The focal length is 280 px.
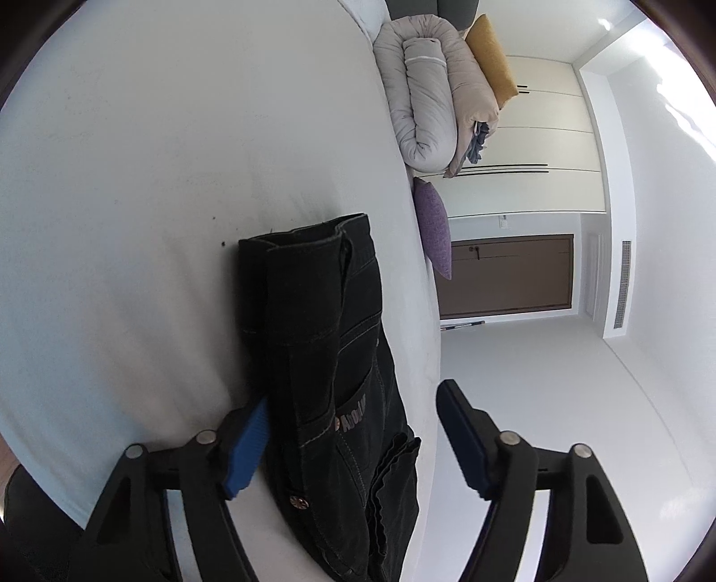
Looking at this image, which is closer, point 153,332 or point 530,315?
point 153,332

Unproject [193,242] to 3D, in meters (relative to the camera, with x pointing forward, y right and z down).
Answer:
(0.092, -0.065, -0.027)

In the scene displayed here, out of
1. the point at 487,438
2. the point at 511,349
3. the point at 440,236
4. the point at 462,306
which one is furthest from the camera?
the point at 462,306

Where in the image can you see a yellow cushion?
(490, 58)

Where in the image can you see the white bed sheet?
(134, 179)

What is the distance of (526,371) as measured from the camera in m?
2.026

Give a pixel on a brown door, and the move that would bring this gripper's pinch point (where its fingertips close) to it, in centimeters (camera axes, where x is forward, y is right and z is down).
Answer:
(506, 278), offset (260.3, 162.1, -38.9)

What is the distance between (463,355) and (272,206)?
2.672 metres

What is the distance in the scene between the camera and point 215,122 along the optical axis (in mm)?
97

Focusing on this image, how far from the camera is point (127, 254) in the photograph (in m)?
0.064

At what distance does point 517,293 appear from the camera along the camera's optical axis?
274.8 cm

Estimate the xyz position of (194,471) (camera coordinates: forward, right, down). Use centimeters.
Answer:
(5.5, -4.4, 4.3)

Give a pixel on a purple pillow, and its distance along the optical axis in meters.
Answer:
[434,224], 1.079 meters

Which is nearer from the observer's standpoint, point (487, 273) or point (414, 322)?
point (414, 322)

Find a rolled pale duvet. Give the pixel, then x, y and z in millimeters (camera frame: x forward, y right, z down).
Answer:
(425, 99), at (733, 230, -734)

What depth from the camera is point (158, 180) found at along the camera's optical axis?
0.240 ft

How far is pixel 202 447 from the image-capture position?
6.5 cm

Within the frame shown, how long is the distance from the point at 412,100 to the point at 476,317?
264.9 centimetres

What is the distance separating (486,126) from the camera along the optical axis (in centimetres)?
79.1

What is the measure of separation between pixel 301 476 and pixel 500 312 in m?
3.231

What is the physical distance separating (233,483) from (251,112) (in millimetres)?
178

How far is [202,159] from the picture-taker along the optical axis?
93mm
